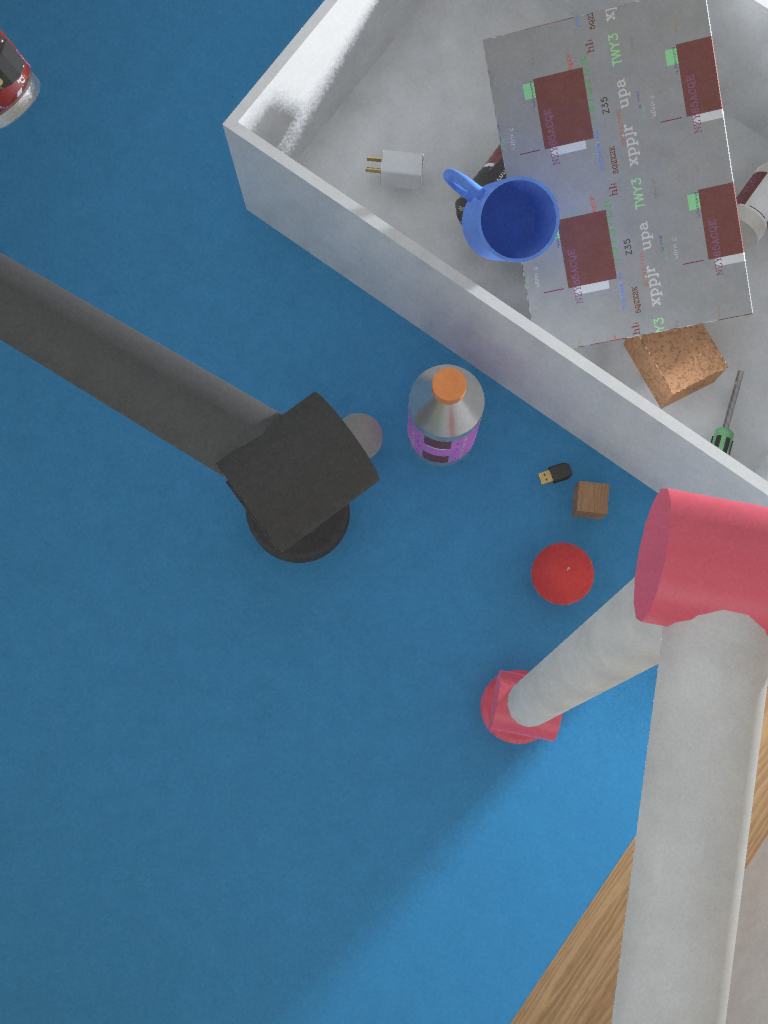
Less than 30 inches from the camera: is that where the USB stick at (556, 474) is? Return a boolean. False
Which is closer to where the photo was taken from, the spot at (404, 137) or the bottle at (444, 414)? bottle at (444, 414)
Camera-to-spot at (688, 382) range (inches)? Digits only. 42.5
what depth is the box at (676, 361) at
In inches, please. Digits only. 42.7
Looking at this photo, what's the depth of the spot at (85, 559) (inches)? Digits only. 43.6
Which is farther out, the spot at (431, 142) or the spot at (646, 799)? spot at (431, 142)
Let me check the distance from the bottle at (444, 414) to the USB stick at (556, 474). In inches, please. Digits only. 6.9
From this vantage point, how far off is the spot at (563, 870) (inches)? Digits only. 41.2
